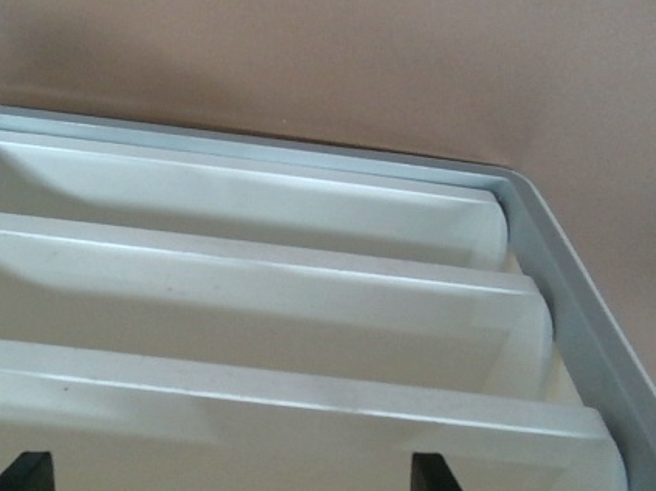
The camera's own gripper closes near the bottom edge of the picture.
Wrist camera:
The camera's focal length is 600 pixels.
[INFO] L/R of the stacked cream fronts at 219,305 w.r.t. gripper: Left.
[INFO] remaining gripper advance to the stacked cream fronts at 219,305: 8.7 cm.
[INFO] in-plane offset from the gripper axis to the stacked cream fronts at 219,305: Left by 1.1 cm / up by 3.6 cm.
